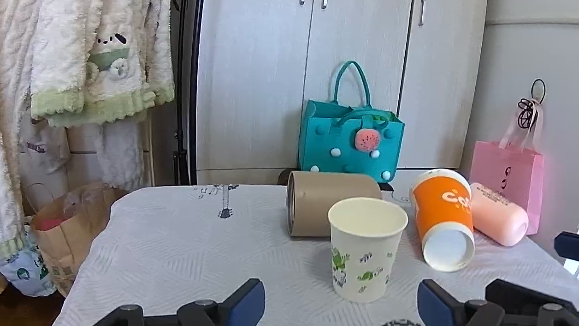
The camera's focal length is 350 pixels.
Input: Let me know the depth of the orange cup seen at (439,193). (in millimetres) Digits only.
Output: 403
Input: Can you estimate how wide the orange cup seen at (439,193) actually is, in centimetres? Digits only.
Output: 6.5
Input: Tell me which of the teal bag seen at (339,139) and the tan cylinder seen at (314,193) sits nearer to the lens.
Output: tan cylinder
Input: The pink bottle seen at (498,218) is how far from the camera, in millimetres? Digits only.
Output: 426
